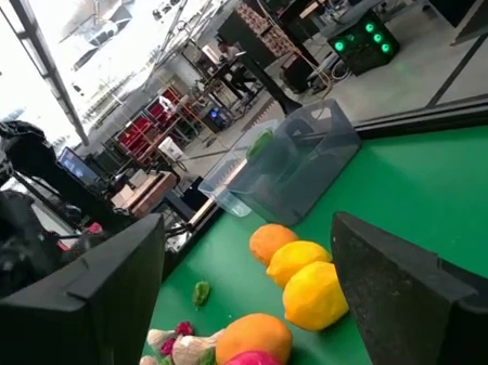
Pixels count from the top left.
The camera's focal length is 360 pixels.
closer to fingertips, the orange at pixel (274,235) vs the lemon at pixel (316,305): The lemon
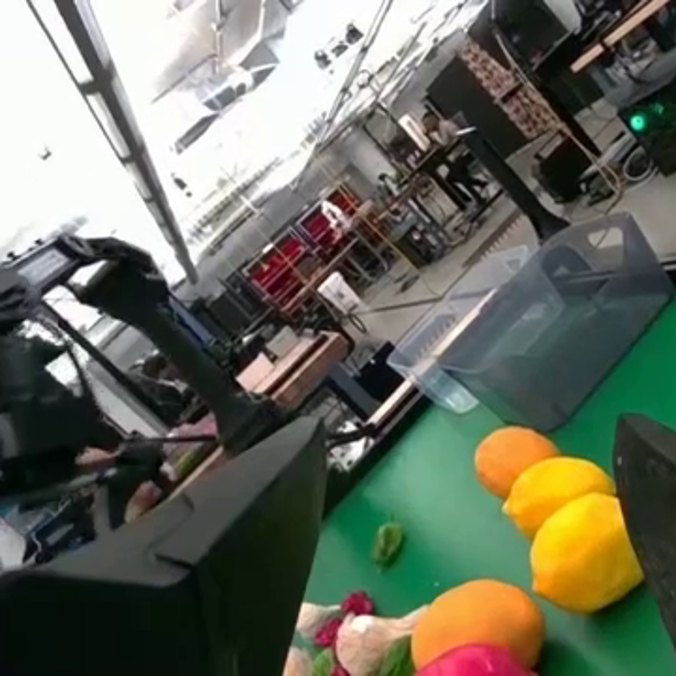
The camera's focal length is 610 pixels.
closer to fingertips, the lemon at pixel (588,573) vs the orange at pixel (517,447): The lemon
